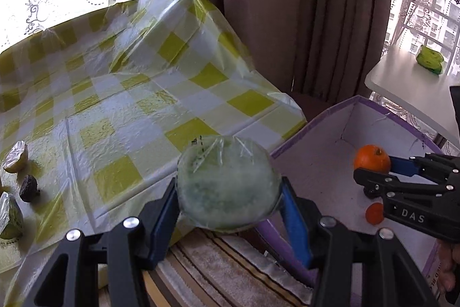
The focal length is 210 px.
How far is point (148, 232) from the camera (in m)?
0.069
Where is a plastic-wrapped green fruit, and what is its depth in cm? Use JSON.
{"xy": [228, 185], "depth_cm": 10.3}
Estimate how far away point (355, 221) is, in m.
0.276
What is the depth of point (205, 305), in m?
0.125
